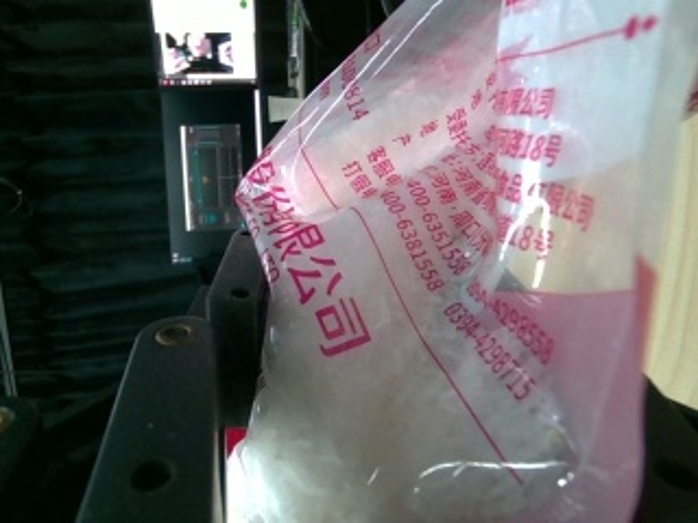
Operator: What's the distance to the bag seen at (448, 327) from the camera position?
Robot: 8.9 centimetres.
Operator: Looking at this photo, is the point at (382, 288) or the point at (129, 223) farther from where the picture was taken?
Robot: The point at (129, 223).
Operator: Am I right that the point at (651, 426) is closer to the camera than the point at (430, 151), or not?
Robot: Yes.
Operator: Check whether the distance from the camera to the point at (164, 373) is below 10 centimetres.
Robot: Yes.
Operator: does the point at (494, 321) sit closer to the lens than the point at (20, 77) does
Robot: Yes.
